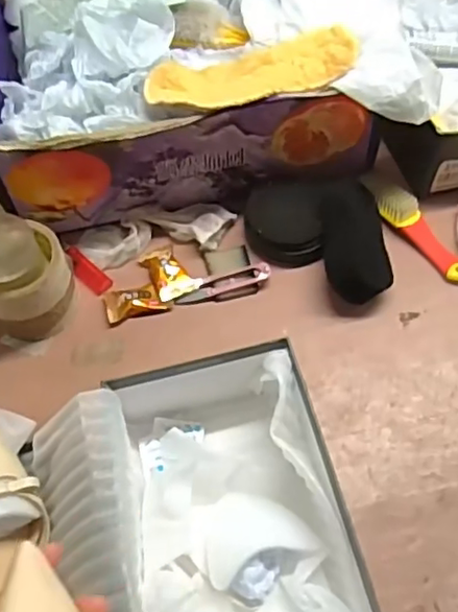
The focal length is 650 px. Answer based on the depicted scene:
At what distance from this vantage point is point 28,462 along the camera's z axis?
541 mm

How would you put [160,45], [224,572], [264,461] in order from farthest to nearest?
[160,45], [264,461], [224,572]

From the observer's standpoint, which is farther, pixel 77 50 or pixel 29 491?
pixel 77 50

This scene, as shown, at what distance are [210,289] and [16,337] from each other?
198mm

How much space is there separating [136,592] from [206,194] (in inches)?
15.88

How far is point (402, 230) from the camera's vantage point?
67.5 centimetres

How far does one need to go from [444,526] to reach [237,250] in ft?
1.068

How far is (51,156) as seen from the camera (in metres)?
0.604

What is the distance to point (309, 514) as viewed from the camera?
51.5 cm

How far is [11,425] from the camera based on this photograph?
1.793 feet

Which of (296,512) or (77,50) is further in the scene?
(77,50)

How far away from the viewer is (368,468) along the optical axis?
566 mm

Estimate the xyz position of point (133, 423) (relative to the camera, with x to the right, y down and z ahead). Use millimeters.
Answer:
(-84, 103, 575)

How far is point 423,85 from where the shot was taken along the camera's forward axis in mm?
614

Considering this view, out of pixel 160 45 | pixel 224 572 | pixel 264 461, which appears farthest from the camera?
pixel 160 45

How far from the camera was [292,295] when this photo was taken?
65.3 centimetres

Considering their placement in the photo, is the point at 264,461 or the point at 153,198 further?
the point at 153,198

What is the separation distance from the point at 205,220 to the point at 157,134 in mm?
122

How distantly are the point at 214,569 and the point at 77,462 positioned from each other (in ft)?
0.421

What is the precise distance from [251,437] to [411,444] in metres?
0.140

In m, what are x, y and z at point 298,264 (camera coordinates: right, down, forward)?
(0.072, -0.043, 0.669)

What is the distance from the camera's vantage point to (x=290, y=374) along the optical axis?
1.677ft

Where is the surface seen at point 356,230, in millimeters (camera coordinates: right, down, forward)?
(123, -73, 626)
